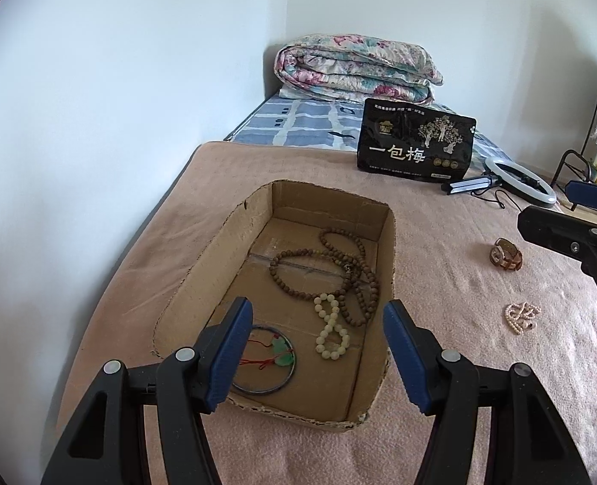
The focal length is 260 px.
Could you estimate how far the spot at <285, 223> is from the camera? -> 0.367 m
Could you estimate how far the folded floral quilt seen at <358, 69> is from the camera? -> 0.922 m
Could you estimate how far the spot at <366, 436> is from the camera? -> 0.176 m
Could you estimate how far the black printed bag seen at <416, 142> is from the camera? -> 0.446 m
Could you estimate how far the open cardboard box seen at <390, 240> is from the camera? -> 0.275 m
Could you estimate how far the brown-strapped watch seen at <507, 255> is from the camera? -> 0.331 m
